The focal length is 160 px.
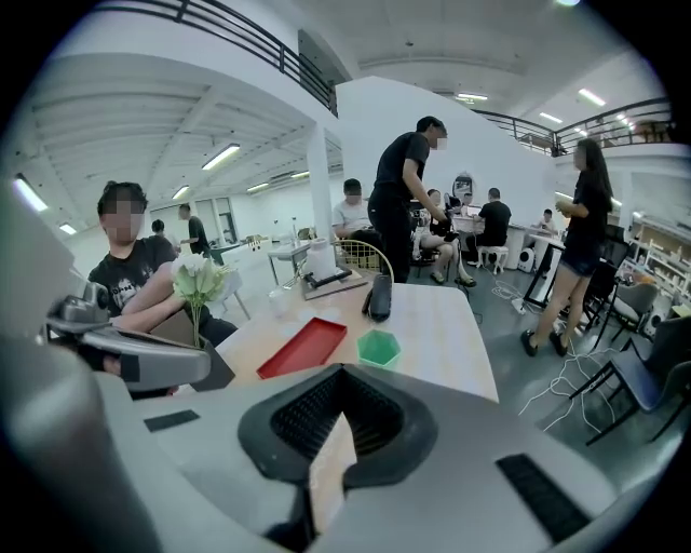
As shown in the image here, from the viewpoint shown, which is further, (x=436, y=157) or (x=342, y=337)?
(x=436, y=157)

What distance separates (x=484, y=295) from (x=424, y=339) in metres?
1.833

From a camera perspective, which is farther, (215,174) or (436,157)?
(215,174)

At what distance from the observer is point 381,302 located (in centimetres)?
40.0

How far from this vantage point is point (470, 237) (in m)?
2.251

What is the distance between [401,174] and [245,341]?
1.111 m

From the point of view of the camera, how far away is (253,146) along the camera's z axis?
221.6 centimetres

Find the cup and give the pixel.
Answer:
(378,349)

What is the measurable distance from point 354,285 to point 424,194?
2.363ft

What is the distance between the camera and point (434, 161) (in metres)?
2.258

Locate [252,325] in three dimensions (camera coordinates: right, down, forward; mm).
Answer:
(-276, 136, 423)

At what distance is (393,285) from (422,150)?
0.869 meters

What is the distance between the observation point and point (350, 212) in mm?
1713

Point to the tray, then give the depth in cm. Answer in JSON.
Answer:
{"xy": [305, 347], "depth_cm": 34.0}

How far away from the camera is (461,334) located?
12.32 inches

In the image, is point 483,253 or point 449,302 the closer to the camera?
point 449,302

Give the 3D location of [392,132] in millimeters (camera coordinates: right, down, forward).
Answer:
(731, -2385, 2066)

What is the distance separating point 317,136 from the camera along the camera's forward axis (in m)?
1.854

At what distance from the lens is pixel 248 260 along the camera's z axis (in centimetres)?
342.4
